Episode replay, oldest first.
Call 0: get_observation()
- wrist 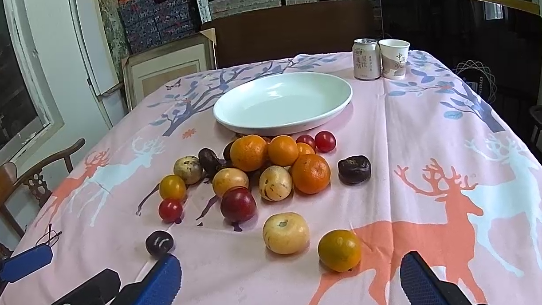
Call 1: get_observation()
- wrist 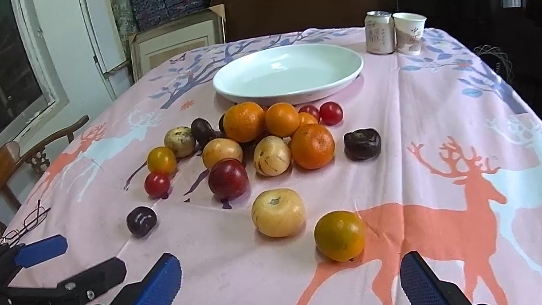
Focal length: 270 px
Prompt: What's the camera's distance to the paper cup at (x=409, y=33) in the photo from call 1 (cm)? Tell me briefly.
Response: 46.9 cm from the camera.

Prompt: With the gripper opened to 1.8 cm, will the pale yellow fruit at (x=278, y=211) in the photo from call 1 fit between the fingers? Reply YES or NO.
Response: NO

